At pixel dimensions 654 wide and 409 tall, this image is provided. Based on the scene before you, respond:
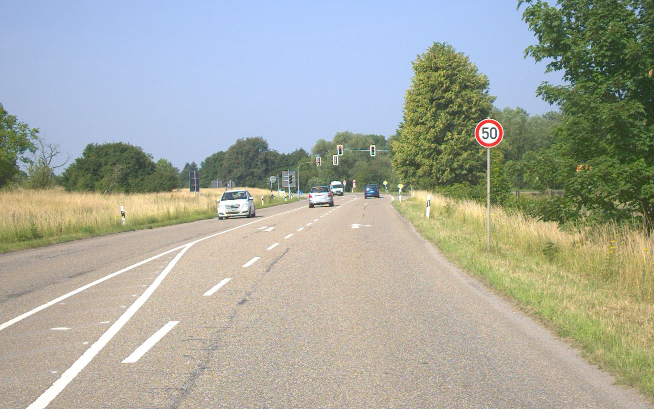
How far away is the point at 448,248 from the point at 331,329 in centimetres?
1528

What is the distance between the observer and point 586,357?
10.5 metres

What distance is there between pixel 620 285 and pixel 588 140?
557 cm

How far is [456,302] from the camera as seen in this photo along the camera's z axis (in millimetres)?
15299

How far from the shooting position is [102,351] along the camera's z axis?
35.5 feet

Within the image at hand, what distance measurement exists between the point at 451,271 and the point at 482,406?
1267 centimetres

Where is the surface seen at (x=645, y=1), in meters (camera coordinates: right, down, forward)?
(6.34, -3.90, 23.05)

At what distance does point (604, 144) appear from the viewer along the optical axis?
75.4 feet

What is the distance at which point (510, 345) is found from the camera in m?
11.3

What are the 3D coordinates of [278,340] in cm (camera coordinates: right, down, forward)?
(-46, 138, 1155)

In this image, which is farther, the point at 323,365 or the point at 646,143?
the point at 646,143

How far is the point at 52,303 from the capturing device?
50.1 feet

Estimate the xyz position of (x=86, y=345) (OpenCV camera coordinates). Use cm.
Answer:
(-230, 139, 1127)

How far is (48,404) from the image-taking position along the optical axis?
27.1ft

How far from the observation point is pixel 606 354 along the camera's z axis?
33.7 ft

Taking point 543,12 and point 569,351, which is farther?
point 543,12

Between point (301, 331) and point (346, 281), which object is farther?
point (346, 281)

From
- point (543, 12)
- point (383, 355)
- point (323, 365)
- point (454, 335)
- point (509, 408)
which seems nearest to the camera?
point (509, 408)

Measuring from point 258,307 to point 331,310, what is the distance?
100 centimetres

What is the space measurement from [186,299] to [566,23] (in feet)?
37.5

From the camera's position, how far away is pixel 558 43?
23.7m

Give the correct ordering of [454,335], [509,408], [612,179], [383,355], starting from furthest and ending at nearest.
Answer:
[612,179] → [454,335] → [383,355] → [509,408]

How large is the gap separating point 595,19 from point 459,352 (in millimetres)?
15049
